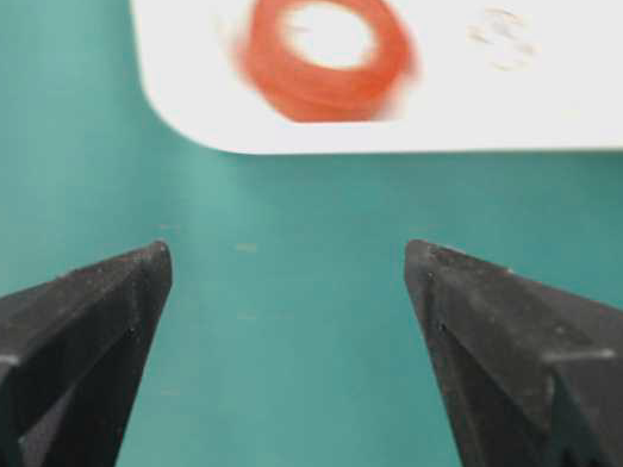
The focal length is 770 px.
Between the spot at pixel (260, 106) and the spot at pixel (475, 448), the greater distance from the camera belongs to the spot at pixel (260, 106).
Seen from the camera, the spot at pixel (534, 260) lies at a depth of 0.322 meters.
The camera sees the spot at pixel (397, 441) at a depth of 0.273 meters.
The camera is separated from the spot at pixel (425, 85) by 0.346 meters.
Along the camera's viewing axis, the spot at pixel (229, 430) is 0.261 meters out.
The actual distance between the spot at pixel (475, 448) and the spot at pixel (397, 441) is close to 0.158 meters.
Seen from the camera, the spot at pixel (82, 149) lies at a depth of 0.298 meters.
